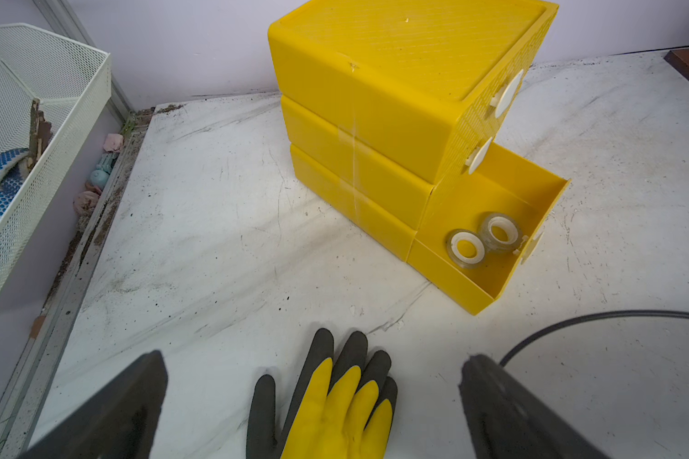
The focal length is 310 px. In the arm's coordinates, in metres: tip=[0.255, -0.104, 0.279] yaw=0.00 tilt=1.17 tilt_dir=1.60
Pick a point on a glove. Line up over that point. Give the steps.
Glove: at (331, 440)
Spot straight below the gripper: (334, 437)
Error right in the picture ≈ -0.002 m
Error up in the picture ≈ -0.002 m
Picture right, in the arm's axes = (cos(yaw), sin(yaw)) = (cos(0.00), sin(0.00)) = (1.000, 0.000)
Picture up, in the arm's axes = (-sin(yaw), cos(yaw)) = (0.000, 1.000)
Move = error right * picture right + error up * picture up = -0.002 * (1.000, 0.000) + (-0.002) * (0.000, 1.000) = (-0.002, -0.002) m
Goal = tip + move = (0.255, -0.104) + (-0.002, -0.002) = (0.253, -0.106) m
Distance to move = sqrt((-0.002)^2 + (-0.002)^2) = 0.003 m
Lined up before moving (within 0.02 m)? 0.003 < 0.02, so yes
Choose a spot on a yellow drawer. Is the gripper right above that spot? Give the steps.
Yellow drawer: at (399, 55)
Spot straight below the gripper: (334, 437)
Error right in the picture ≈ 0.068 m
Error up in the picture ≈ 0.230 m
Picture right, in the arm's axes = (cos(yaw), sin(yaw)) = (cos(0.00), sin(0.00)) = (1.000, 0.000)
Picture up, in the arm's axes = (-sin(yaw), cos(yaw)) = (0.000, 1.000)
Move = error right * picture right + error up * picture up = 0.068 * (1.000, 0.000) + 0.230 * (0.000, 1.000) = (0.068, 0.230) m
Goal = tip + move = (0.255, -0.104) + (0.068, 0.230) = (0.323, 0.126) m
Distance to move = sqrt(0.068^2 + 0.230^2) = 0.240 m
Lined up (within 0.02 m)? 0.240 >= 0.02, so no
